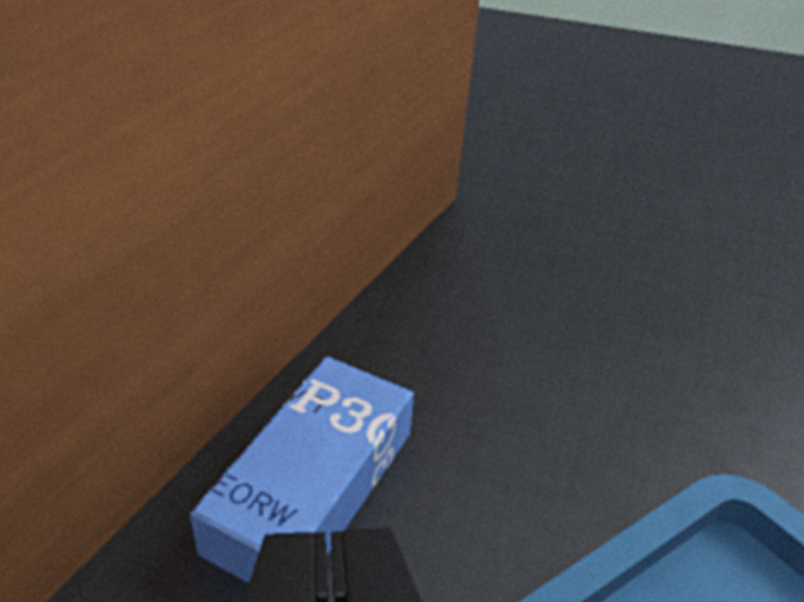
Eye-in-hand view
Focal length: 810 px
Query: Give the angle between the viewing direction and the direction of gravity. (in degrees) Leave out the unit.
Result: 50
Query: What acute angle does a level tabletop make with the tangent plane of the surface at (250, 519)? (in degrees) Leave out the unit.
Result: 0
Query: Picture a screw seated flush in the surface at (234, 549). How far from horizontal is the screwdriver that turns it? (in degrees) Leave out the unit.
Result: 1
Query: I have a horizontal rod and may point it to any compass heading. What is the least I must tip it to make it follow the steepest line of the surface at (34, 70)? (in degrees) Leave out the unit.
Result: 90
